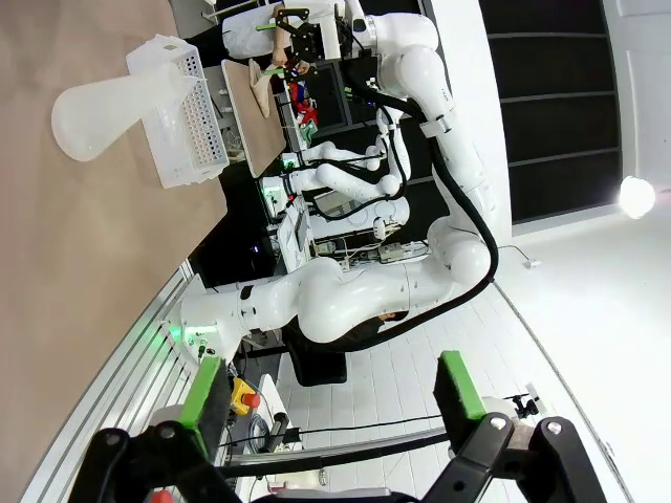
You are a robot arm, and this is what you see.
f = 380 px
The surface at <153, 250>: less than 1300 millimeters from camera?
yes

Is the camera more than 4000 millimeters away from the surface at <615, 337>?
no

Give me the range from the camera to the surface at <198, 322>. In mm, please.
826 millimeters

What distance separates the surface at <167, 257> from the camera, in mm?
612 millimeters

